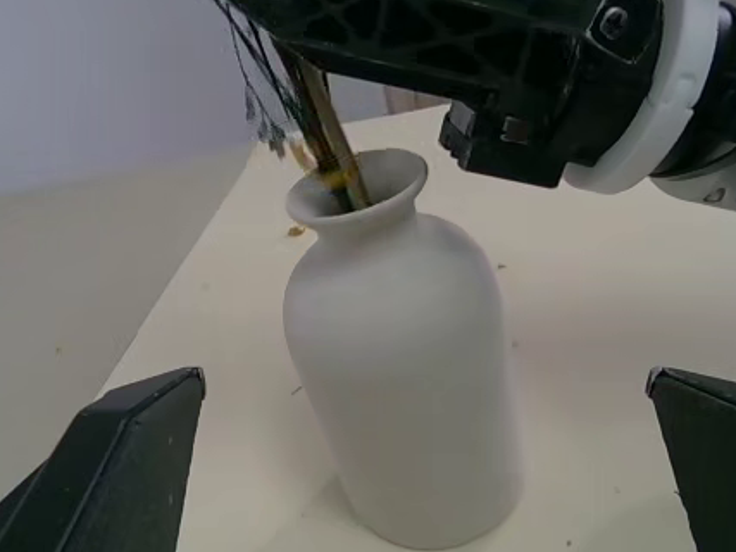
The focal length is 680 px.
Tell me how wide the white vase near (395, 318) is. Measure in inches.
Around 2.7 inches across.
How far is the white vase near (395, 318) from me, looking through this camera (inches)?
It's about 8.1 inches away.
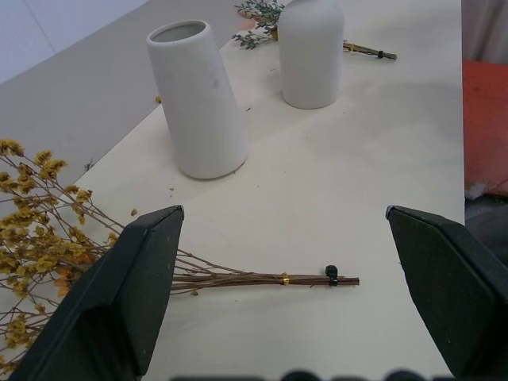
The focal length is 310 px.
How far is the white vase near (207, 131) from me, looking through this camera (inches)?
It's about 11.5 inches away.
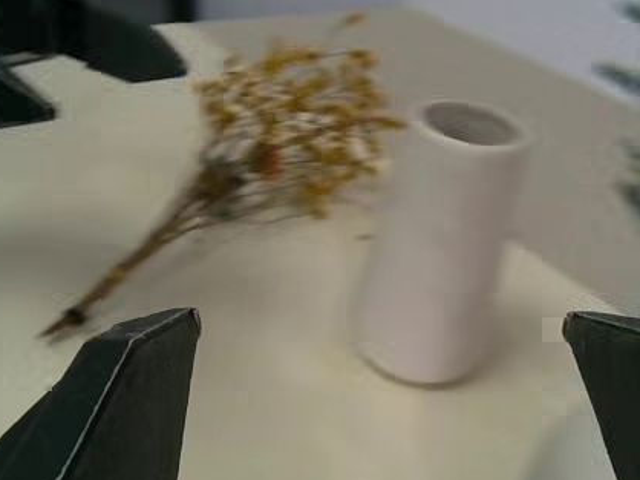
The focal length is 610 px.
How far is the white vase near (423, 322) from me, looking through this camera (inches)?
It's about 12.4 inches away.
